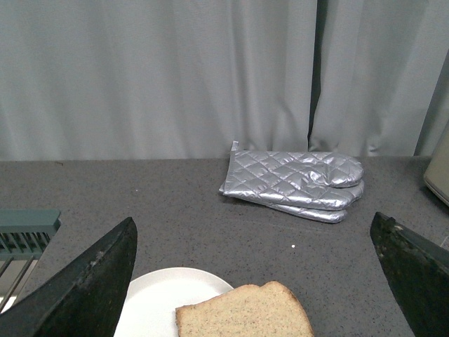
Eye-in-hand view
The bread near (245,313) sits 236 mm from the gripper's fingertips.
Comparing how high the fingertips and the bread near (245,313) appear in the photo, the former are higher.
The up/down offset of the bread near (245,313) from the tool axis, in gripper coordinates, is 211 mm down.
